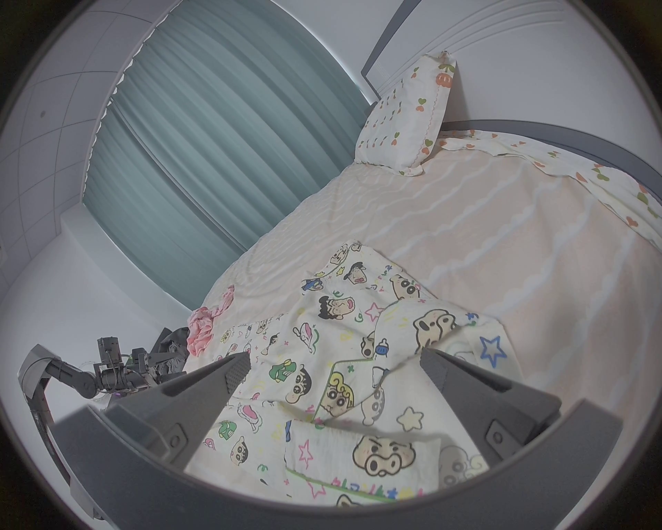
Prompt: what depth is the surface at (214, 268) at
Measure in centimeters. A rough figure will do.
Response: around 182 cm

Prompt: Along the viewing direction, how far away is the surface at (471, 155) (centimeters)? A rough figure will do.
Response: around 31 cm

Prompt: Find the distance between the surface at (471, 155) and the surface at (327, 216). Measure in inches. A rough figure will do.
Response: around 18 in

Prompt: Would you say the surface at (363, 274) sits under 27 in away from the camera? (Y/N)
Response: Y

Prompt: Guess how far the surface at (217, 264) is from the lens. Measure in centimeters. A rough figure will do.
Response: around 178 cm

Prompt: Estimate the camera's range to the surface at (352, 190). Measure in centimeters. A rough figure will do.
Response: around 63 cm

